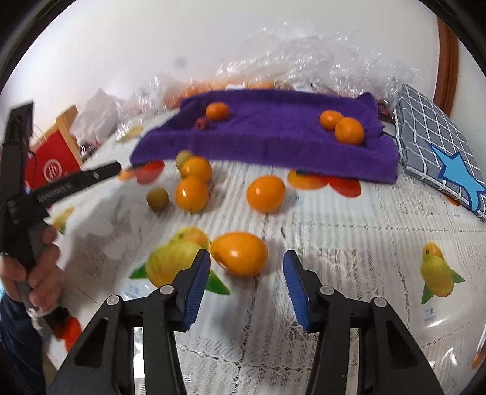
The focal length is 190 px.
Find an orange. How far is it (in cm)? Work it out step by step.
Location: (191, 192)
Edge pixels: (181, 208), (202, 180)
Size in the image = sqrt((202 - 181)^2 + (208 - 180)^2) = 35 px
Actual size: about 3.2 cm
Depth = focal length * actual size / size in the image = 190 * 3.2 / 35 = 17.4 cm
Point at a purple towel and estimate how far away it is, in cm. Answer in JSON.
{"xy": [270, 126], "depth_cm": 27.1}
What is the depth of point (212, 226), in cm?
16.5
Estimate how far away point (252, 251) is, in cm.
11.6
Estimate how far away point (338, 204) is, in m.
0.166
